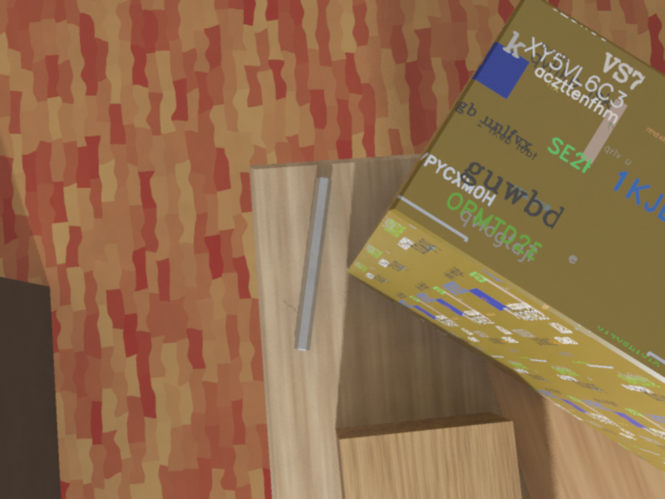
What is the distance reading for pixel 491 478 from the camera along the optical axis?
36.4 centimetres

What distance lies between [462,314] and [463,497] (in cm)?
8.9

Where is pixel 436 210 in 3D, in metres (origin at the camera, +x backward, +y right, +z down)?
(-0.209, 0.021, -0.008)

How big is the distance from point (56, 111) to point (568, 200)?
108.7cm

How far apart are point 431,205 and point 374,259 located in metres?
0.101

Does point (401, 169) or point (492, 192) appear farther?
point (401, 169)

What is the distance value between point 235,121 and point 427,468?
90.3 centimetres

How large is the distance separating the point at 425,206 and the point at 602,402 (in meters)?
0.126

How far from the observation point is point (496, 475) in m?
0.365

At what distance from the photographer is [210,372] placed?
3.933ft

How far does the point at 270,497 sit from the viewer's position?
3.900 ft

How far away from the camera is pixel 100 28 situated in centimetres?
122.9

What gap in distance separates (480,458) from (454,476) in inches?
0.43

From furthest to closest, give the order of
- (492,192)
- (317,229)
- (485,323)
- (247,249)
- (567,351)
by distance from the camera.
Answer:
(247,249) → (317,229) → (485,323) → (567,351) → (492,192)

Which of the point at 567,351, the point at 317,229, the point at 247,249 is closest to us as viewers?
the point at 567,351

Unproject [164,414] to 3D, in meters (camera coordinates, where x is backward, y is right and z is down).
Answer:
(-1.193, -0.194, 0.190)

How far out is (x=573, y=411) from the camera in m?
0.392

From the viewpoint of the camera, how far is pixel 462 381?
0.412 meters

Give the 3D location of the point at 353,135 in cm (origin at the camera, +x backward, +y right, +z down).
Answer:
(-122.7, 2.5, -13.5)

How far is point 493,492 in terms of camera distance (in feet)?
1.194

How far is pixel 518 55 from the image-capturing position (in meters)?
0.212

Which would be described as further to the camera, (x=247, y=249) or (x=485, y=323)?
(x=247, y=249)

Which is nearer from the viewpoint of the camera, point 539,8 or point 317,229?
point 539,8
